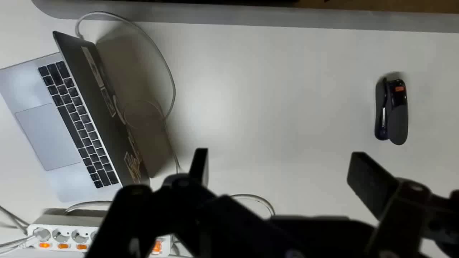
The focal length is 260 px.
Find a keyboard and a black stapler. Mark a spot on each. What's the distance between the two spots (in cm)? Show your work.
Keyboard: pixel (79, 125), depth ≈ 54.4 cm
Black stapler: pixel (392, 111), depth ≈ 49.9 cm
Gap in the image plane ≈ 62.2 cm
Depth gap = 54.4 - 49.9 = 4.5 cm
Straight-line distance = √(gap in the image plane² + depth gap²) = √(62.2² + 4.5²) = 62.4 cm
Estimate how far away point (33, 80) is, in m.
0.513
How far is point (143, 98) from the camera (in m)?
0.538
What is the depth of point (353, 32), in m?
0.506
